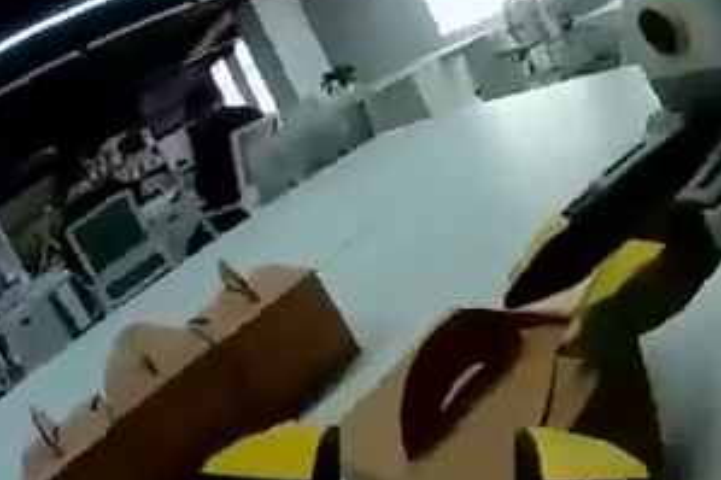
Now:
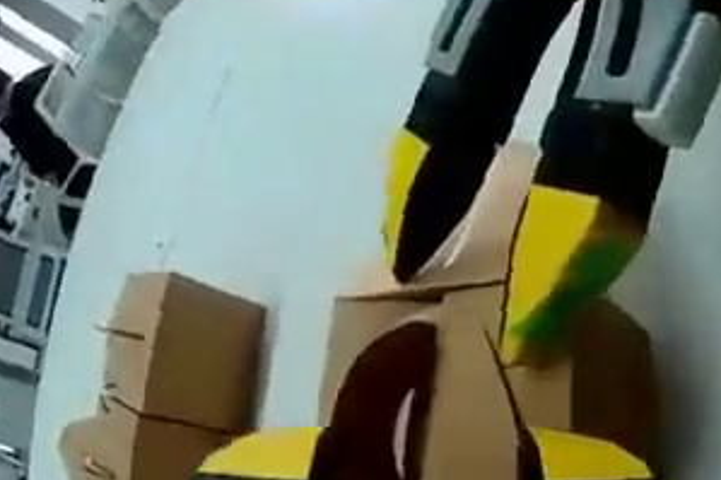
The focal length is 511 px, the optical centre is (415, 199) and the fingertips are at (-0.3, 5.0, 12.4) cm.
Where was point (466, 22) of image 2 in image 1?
[626, 163]
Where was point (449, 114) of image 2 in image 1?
[591, 212]
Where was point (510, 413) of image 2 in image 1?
[543, 407]
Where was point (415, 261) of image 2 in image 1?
[525, 299]
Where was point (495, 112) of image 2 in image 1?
[621, 225]
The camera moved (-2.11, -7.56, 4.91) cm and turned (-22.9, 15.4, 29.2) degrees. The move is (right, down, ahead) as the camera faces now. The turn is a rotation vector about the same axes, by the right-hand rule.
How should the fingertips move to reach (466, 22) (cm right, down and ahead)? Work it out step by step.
In image 1: (626, 163)
Lens distortion: small
Without the rotation = (626, 163) rotated by (22.9, -15.4, -29.2) degrees = (400, -119)
Disparity in y = -119 - 22 = -141 px
Pixels from centre = -119 - 199 = -318 px
Depth = (focal length * move down - pixels from centre * move ahead) / disparity = (511 * (-7.56) - (-318) * 4.91) / (-141) = (-3863.16 - (-1561.38)) / (-141) = -2301.78 / (-141) = 16.3 cm
Right of the camera ≈ 1.7 cm
Down from the camera ≈ -5.9 cm
Offset = (right, down, depth) - fingertips = (1.7, -5.9, 16.3) - (-0.3, 5.0, 12.4) = (2.0, -10.9, 3.9) cm
Would the fingertips close on that exact spot? no
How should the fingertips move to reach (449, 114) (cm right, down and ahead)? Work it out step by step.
In image 1: (591, 212)
Lens distortion: small
Without the rotation = (591, 212) rotated by (22.9, -15.4, -29.2) degrees = (391, -49)
Disparity in y = -49 - 114 = -163 px
Pixels from centre = -49 - 199 = -248 px
Depth = (focal length * move down - pixels from centre * move ahead) / disparity = (511 * (-7.56) - (-248) * 4.91) / (-163) = (-3863.16 - (-1217.68)) / (-163) = -2645.48 / (-163) = 16.2 cm
Right of the camera = (x - centre x) * depth / focal length = (449 - 415) * 16.2 / 511 = 1.1 cm
Down from the camera = (y - centre y) * depth / focal length = (114 - 199) * 16.2 / 511 = -2.7 cm
Offset = (right, down, depth) - fingertips = (1.1, -2.7, 16.2) - (-0.3, 5.0, 12.4) = (1.4, -7.7, 3.8) cm
Would the fingertips close on that exact spot? no
